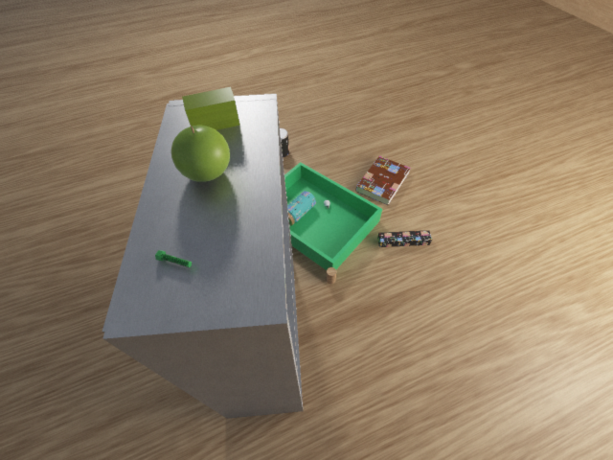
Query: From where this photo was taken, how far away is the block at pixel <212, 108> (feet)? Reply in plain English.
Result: The z-distance from the camera to the block at pixel <212, 108> is 1.8 ft.
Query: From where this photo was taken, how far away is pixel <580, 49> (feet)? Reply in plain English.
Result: The z-distance from the camera to pixel <580, 49> is 6.7 ft.
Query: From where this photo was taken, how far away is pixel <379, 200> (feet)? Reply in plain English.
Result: The z-distance from the camera to pixel <379, 200> is 4.4 ft.
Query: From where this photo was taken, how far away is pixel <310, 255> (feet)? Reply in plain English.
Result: The z-distance from the camera to pixel <310, 255> is 3.9 ft.
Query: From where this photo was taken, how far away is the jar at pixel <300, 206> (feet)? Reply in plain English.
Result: The z-distance from the camera to the jar at pixel <300, 206> is 4.1 ft.
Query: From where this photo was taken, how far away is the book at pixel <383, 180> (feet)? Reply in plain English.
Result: The z-distance from the camera to the book at pixel <383, 180> is 4.5 ft.
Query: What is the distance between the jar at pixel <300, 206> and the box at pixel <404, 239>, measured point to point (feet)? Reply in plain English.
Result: Straight-line distance, the jar at pixel <300, 206> to the box at pixel <404, 239>: 1.3 ft.
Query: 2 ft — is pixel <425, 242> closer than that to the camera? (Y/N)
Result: N
